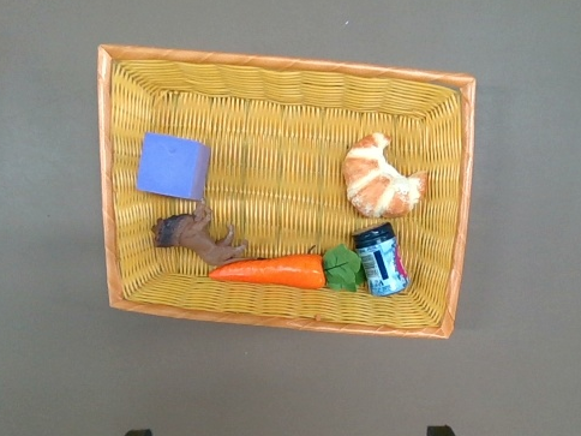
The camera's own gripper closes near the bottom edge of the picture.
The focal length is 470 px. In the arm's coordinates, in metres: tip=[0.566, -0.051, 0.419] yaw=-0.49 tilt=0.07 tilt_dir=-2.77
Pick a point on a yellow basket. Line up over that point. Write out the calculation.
Yellow basket: pixel (279, 121)
Spot straight below the gripper: (326, 259)
Offset right in the picture ≈ -0.055 m
Offset up in the picture ≈ 0.159 m
Picture right, in the arm's axes = (cos(yaw), sin(yaw)) = (cos(-0.49), sin(-0.49)) = (0.882, -0.471)
Picture up, in the arm's axes = (-sin(yaw), cos(yaw)) = (0.471, 0.882)
Move = offset right * picture right + offset up * picture up = -0.055 * (0.882, -0.471) + 0.159 * (0.471, 0.882) = (0.026, 0.166) m
Target = tip + move = (0.566, -0.051) + (0.026, 0.166) = (0.592, 0.115) m
Length of the move = sqrt(0.026^2 + 0.166^2) = 0.168 m
Lined up to begin with (within 0.02 m)? 0.168 >= 0.02, so no
